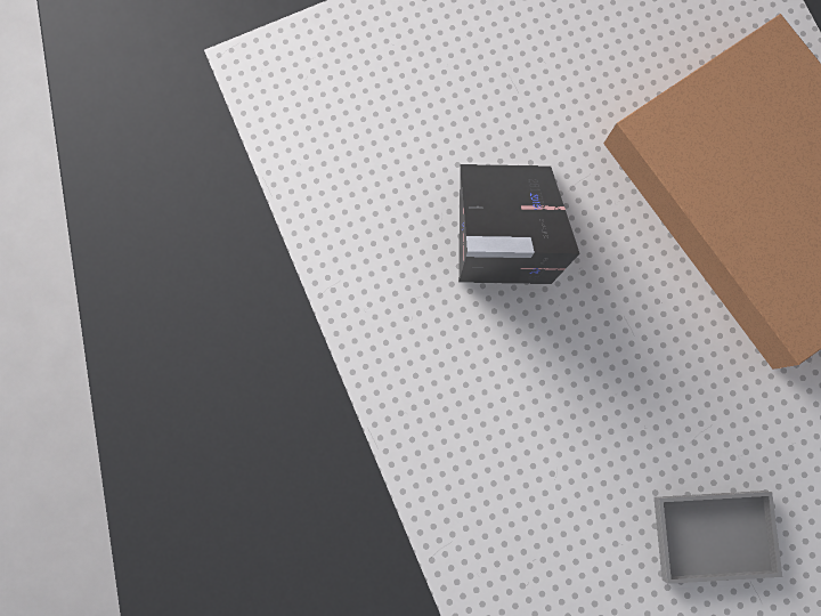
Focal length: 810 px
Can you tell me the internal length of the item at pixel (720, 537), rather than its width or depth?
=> 0.067 m.
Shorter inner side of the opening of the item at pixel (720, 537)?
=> 0.047 m.
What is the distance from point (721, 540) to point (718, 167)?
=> 0.240 m.
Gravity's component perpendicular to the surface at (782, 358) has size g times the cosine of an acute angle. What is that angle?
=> 90 deg.
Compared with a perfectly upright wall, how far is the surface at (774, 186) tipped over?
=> 90 deg.
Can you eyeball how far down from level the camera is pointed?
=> 81 deg.
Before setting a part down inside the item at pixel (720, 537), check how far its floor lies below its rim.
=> 0.010 m.
